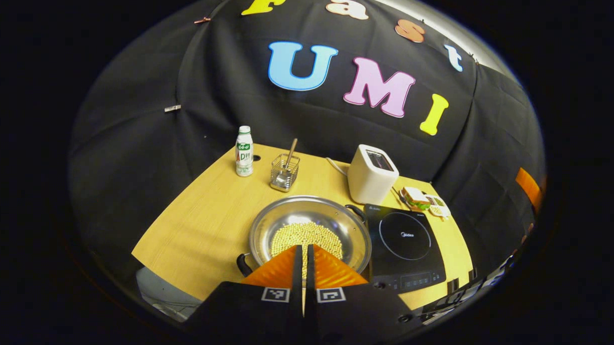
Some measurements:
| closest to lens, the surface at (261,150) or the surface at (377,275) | surface at (377,275) |
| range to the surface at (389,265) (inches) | 12 |
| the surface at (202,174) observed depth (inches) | 21 |
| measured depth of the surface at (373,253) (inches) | 13 |
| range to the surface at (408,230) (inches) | 16 |
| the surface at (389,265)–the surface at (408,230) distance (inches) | 7 |
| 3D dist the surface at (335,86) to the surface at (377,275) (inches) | 34 |
